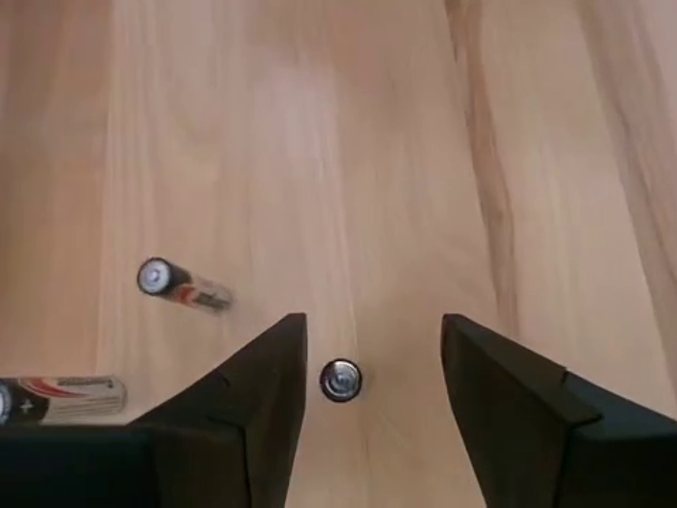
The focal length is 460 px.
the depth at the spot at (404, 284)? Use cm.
15.2
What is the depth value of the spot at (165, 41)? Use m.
0.189
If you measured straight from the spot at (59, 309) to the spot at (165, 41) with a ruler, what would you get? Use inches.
4.5
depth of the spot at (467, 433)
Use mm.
91
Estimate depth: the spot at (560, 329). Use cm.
14.2
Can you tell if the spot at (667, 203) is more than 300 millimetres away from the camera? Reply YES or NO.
NO
